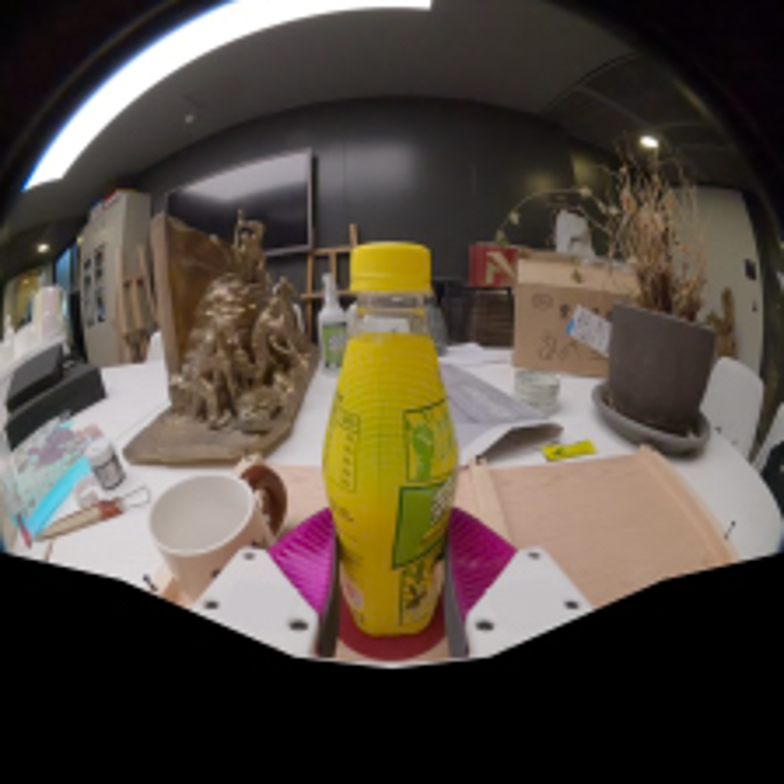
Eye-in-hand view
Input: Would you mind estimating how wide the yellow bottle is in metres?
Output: about 0.045 metres
